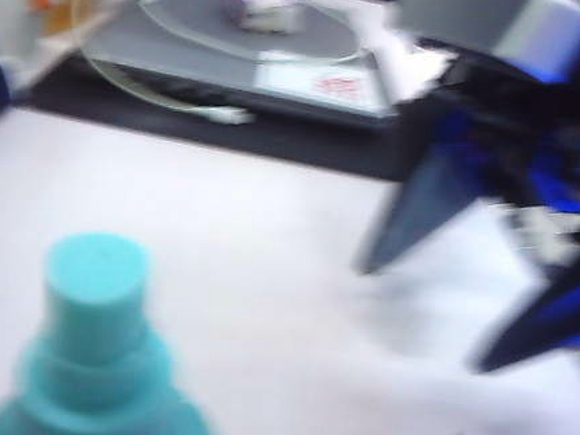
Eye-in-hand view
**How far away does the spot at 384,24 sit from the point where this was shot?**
77.7 cm.

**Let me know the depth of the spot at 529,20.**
17.8 cm.

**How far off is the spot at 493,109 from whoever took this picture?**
26.6 cm.

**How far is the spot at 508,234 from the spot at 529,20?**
21.5 cm.

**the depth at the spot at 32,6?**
40.2 cm.

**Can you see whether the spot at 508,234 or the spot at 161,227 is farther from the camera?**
The spot at 508,234.

